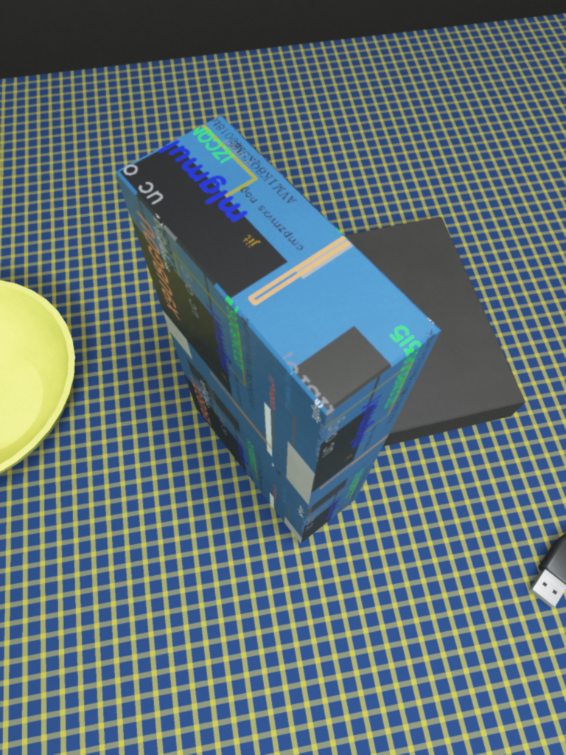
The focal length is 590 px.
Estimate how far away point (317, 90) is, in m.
0.42
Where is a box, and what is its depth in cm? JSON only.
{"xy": [274, 320], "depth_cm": 14.1}
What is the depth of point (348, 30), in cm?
57.6
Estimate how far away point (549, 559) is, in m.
0.28
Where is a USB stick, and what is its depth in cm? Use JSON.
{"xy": [552, 573], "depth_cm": 27.6}
